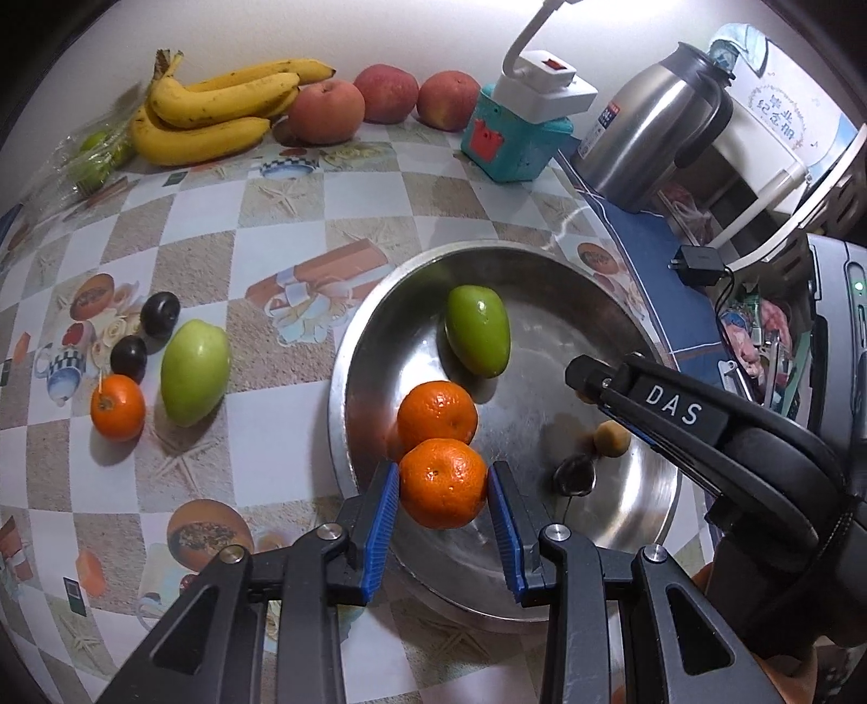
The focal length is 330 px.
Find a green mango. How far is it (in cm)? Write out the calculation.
Position in the image: (478, 329)
Opposite edges: (474, 284), (481, 377)
Span in pixels = √((481 - 474)² + (377 - 284)²) = 93 px
Real span ≈ 5.2 cm
Distance from the camera = focal length · real span / span in pixels = 330 · 5.2 / 93 = 18.5 cm
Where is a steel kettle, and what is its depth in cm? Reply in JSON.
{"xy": [645, 136], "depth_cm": 26.0}
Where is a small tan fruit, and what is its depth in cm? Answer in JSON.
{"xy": [611, 439], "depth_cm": 19.1}
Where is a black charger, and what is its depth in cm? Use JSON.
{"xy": [699, 264], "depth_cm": 30.5}
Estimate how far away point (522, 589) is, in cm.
6.1
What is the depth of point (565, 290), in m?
0.221
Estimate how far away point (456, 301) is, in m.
0.180
